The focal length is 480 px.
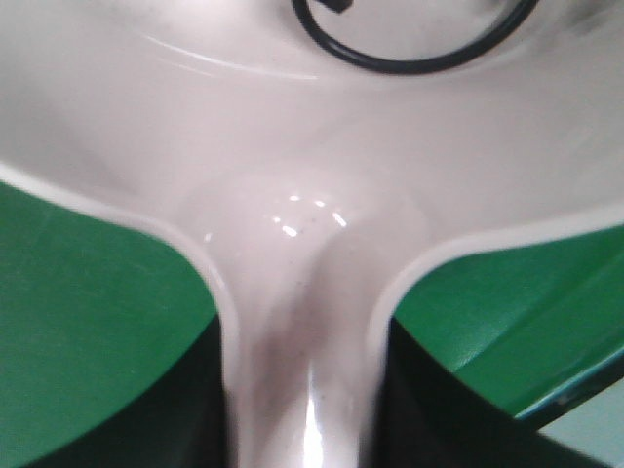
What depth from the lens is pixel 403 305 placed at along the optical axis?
0.189 m

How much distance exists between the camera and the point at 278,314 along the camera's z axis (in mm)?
105

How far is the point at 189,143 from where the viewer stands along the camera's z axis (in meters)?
0.125

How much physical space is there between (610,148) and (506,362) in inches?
5.12

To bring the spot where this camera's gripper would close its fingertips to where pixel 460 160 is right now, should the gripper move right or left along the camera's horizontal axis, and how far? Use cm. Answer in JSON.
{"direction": "right", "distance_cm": 3.9}

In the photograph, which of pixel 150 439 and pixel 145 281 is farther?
pixel 145 281

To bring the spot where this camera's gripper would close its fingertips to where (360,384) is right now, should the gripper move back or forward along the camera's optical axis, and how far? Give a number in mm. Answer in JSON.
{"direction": "back", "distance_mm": 41}

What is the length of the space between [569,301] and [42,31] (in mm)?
198

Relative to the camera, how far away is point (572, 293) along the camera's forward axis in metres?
0.188

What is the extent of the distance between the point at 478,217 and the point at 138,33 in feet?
0.315

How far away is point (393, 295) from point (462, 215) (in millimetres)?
27

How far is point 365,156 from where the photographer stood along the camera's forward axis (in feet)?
0.428

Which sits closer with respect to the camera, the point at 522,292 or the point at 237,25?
the point at 237,25

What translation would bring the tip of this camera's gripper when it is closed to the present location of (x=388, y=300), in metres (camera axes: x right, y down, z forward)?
(0.019, -0.011, -0.016)

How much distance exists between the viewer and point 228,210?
0.128 meters

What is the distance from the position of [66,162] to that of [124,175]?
0.52 inches

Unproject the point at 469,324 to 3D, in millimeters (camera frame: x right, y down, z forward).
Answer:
(71, 47, 200)

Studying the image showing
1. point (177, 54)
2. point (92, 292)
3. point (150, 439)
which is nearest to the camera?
point (150, 439)

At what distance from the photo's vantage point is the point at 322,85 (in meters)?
0.134

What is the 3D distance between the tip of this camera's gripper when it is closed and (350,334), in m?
0.024

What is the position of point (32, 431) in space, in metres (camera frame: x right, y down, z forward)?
(-0.161, 0.134, 0.295)

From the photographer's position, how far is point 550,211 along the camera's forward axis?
0.383 ft

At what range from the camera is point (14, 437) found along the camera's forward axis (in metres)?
0.309

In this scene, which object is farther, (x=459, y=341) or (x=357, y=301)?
(x=459, y=341)

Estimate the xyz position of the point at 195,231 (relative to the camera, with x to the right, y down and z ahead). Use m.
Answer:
(-0.027, 0.005, 0.127)

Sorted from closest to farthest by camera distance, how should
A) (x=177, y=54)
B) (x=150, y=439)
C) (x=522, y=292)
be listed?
(x=150, y=439)
(x=177, y=54)
(x=522, y=292)

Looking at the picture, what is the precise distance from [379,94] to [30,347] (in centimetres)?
22.7
